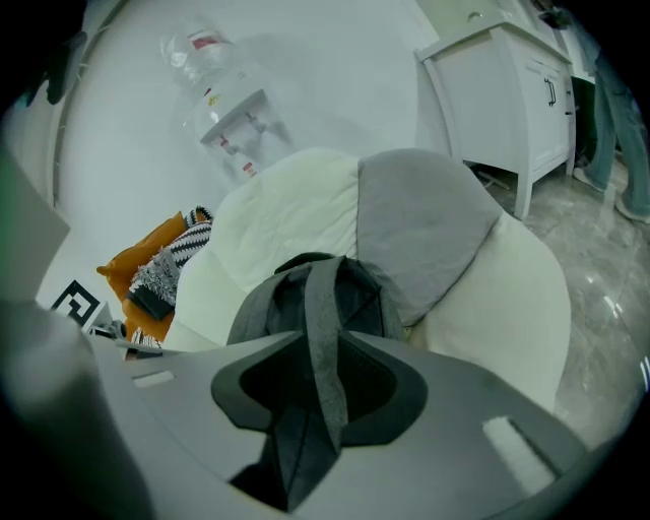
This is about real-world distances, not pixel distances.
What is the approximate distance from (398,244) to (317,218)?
0.160m

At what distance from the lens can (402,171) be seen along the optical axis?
0.685 ft

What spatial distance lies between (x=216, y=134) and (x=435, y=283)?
0.658m

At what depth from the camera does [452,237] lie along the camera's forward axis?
0.566ft

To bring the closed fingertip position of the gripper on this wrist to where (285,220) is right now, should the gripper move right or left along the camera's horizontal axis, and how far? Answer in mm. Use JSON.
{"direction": "left", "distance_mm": 73}

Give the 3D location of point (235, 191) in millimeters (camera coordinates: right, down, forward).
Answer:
(-242, -182, 371)

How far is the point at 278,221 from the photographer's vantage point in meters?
0.330

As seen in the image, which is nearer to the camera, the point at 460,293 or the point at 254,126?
the point at 460,293

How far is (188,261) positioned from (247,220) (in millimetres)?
271

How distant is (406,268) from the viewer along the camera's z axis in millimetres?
216

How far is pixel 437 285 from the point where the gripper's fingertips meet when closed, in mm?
205

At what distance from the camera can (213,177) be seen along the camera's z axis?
674 millimetres

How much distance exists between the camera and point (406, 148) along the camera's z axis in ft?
0.708

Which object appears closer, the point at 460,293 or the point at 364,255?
the point at 460,293

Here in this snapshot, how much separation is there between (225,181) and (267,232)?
11.16 inches

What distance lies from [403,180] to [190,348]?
0.646 m

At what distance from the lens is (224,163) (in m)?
0.400

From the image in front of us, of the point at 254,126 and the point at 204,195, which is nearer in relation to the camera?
the point at 254,126

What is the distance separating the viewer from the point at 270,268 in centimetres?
35.4

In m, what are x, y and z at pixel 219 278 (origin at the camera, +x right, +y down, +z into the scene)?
(-0.289, 0.061, 0.382)

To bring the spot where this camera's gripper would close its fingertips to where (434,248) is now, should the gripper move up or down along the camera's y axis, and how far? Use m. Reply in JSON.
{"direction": "up", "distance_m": 0.066}

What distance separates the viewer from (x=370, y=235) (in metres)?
0.264

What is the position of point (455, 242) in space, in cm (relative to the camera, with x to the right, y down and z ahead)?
(18.2, -2.1, 17.2)

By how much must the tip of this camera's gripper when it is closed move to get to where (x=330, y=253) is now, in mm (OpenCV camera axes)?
(23, -61, 203)

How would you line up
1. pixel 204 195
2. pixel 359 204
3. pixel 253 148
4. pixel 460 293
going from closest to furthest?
1. pixel 460 293
2. pixel 359 204
3. pixel 253 148
4. pixel 204 195

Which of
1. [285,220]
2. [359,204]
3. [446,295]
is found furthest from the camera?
[285,220]

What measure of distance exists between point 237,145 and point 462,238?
0.596 m
